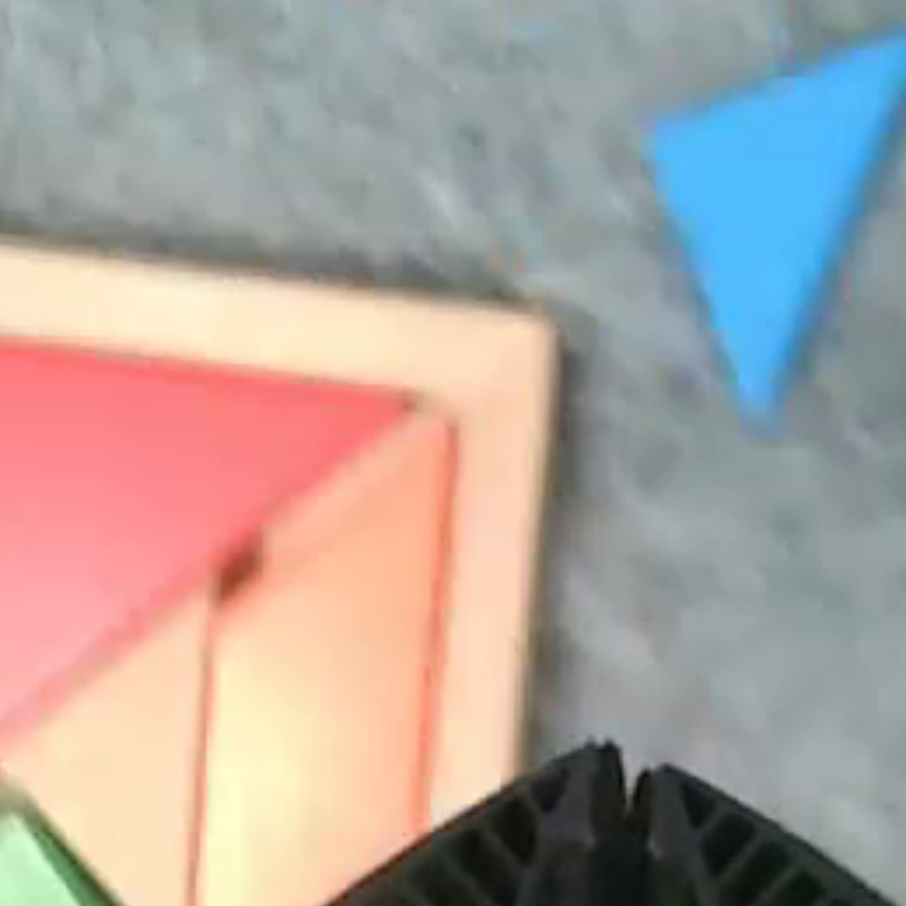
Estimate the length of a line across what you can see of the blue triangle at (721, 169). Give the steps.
Real size ≈ 2.7 cm
Endpoints: (649, 137), (857, 230)
Size in the image = √((857 - 649)² + (230 - 137)²) = 228 px
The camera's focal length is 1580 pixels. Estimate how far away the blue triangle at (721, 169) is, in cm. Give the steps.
Depth = focal length · real size / size in the image = 1580 · 2.7 / 228 = 18.7 cm
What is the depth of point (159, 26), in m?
0.192
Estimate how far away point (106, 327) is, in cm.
18.7
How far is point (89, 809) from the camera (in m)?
0.199
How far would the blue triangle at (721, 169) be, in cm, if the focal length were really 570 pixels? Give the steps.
Depth = focal length · real size / size in the image = 570 · 2.7 / 228 = 6.8 cm
